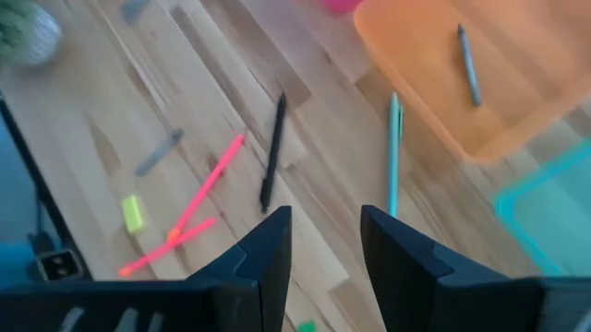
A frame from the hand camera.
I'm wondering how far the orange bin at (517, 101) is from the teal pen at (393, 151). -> 0.131 metres
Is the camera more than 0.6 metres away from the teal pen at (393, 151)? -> No
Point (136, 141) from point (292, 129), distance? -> 0.230 metres
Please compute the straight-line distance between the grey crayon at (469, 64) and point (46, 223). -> 0.598 metres
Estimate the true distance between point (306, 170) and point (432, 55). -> 0.188 metres
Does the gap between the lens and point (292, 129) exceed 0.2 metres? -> Yes
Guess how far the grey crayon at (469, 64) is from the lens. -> 0.307 metres
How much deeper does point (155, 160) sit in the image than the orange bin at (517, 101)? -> 0.108 metres
